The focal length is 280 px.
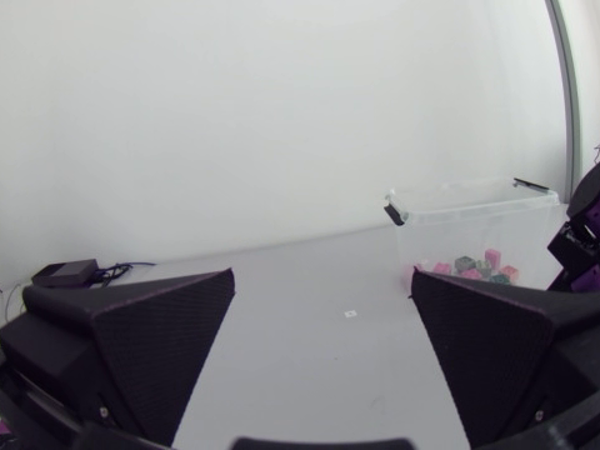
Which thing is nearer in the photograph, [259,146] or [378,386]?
[378,386]

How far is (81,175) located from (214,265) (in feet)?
1.647

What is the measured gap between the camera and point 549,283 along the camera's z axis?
371mm

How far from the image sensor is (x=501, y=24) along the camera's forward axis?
68.9 cm

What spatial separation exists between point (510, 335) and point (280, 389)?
33.3 cm

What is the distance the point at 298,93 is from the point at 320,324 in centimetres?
57.6

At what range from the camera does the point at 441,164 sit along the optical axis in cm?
81.6

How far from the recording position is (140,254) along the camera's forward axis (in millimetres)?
756

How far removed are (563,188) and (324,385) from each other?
4.839 feet

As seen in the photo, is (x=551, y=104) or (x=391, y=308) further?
(x=551, y=104)

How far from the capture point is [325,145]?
75.1cm

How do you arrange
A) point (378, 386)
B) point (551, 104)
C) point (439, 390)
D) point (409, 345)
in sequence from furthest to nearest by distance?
1. point (551, 104)
2. point (409, 345)
3. point (378, 386)
4. point (439, 390)

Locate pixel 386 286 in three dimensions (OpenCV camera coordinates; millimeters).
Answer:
(163, 119, 511)

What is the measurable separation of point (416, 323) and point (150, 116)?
0.781m

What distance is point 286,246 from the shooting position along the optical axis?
78.6 cm

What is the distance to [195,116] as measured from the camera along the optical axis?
0.678m

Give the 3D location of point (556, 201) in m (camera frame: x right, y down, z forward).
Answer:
(0.398, -0.027, 0.306)

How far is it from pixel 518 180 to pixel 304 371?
0.508 meters

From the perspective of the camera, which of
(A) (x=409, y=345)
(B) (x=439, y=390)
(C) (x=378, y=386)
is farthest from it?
(A) (x=409, y=345)

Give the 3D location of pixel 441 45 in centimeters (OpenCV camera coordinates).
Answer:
(45.5, -58.0, 70.1)

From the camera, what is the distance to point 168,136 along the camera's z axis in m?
0.680

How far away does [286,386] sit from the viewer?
31.9 cm
